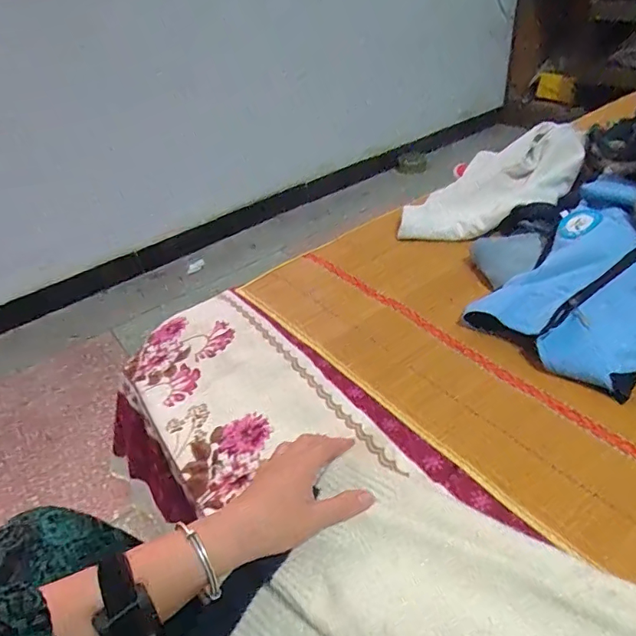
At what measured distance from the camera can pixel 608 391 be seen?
56.6cm

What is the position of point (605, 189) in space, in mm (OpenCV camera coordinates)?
(422, -188, 693)

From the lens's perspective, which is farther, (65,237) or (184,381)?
(65,237)

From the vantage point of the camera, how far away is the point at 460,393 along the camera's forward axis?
0.576 metres

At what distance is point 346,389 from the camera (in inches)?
23.24

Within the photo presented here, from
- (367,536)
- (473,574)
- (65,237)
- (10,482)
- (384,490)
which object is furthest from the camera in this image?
(65,237)

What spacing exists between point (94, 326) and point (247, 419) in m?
1.274

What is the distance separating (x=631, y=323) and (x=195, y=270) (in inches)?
58.59

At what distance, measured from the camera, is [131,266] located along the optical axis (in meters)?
1.688

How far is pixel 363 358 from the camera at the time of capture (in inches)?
25.11

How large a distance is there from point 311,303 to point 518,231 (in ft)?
1.228

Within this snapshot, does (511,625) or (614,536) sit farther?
(614,536)

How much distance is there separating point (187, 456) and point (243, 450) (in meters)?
0.066

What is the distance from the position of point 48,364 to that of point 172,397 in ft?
3.273

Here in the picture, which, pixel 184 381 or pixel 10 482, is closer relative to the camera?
pixel 184 381

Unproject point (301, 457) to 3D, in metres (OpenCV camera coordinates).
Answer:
(-0.015, 0.129, 0.438)

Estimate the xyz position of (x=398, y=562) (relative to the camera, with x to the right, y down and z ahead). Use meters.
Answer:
(0.068, 0.206, 0.397)

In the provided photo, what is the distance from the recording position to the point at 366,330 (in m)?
0.682

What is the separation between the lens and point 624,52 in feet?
7.164

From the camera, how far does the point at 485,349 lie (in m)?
0.634

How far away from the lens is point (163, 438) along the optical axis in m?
0.576

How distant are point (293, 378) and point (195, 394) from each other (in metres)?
0.132

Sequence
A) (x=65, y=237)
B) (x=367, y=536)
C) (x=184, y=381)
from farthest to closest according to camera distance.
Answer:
(x=65, y=237), (x=184, y=381), (x=367, y=536)
